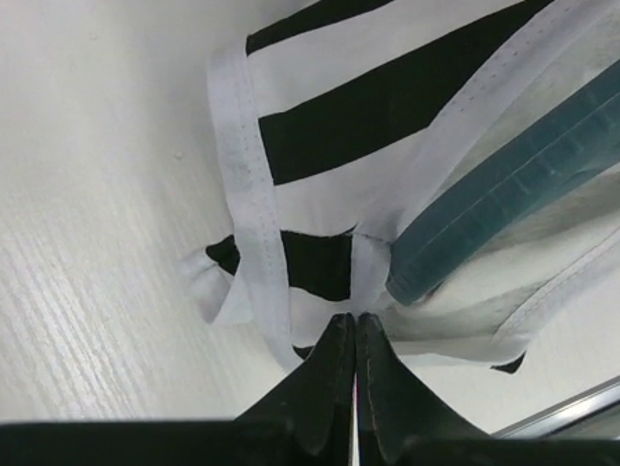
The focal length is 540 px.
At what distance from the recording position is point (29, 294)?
0.22 metres

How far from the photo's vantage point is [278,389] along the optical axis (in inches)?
3.68

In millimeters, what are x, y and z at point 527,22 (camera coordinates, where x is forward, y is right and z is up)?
(137, 56, 54)

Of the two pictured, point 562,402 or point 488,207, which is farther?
point 562,402

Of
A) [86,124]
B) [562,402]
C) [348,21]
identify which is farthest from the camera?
[562,402]

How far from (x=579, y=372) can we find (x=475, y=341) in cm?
8.1

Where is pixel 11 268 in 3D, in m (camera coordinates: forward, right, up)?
(0.215, -0.114, -0.014)

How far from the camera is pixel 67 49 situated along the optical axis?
207 millimetres

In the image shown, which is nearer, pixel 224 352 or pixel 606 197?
pixel 606 197

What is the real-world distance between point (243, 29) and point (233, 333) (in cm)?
12.0

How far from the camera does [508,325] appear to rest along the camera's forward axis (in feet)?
0.66

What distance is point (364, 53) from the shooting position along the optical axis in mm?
153

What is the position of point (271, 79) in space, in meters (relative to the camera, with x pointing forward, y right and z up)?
(0.159, -0.011, 0.044)

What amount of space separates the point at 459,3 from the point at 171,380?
0.18 metres

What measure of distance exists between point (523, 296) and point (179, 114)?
148mm

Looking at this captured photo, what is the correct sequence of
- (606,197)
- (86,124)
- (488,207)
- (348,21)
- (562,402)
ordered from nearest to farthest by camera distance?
(488,207) < (348,21) < (606,197) < (86,124) < (562,402)

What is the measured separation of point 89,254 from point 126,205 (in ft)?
0.08

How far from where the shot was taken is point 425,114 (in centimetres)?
15.0

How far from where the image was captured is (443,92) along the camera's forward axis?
0.15 metres

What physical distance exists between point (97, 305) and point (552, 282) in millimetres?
177

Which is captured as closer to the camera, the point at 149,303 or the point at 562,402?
the point at 149,303

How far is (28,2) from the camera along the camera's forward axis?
20.5cm

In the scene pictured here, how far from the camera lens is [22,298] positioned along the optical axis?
21.7 cm
